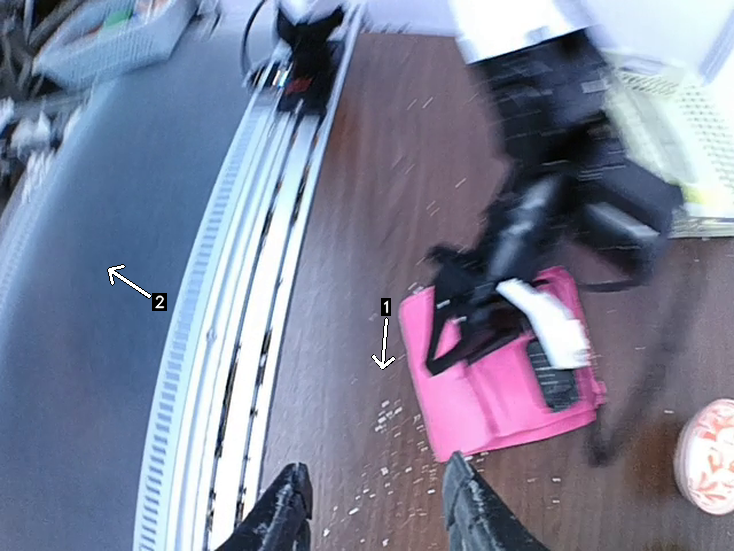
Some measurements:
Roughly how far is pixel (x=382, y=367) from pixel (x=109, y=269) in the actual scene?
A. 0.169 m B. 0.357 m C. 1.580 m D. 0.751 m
B
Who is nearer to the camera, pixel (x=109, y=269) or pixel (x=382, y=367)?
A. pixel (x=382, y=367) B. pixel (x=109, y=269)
A
